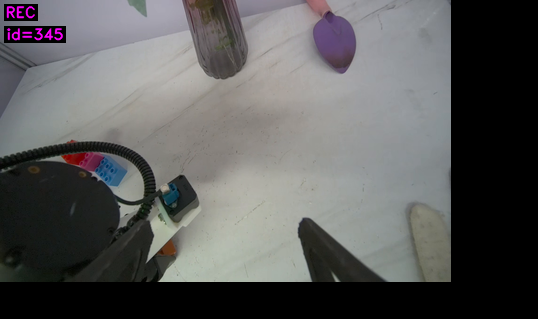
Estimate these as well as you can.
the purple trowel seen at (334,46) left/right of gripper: right
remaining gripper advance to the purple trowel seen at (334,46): 0.253 m
